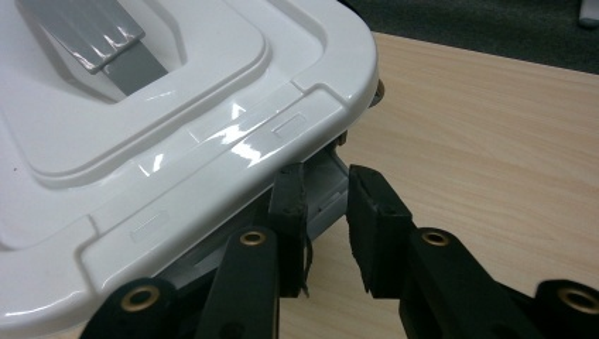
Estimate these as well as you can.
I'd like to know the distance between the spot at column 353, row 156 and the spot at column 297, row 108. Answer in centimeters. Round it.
Around 15 centimeters
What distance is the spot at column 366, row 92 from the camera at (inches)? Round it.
Around 5 inches
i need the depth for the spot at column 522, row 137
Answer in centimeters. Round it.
Around 25 centimeters
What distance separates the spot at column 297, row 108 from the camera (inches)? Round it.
Around 4 inches
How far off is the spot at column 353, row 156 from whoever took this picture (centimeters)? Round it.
Around 25 centimeters
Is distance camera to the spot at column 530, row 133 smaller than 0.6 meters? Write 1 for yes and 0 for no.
1
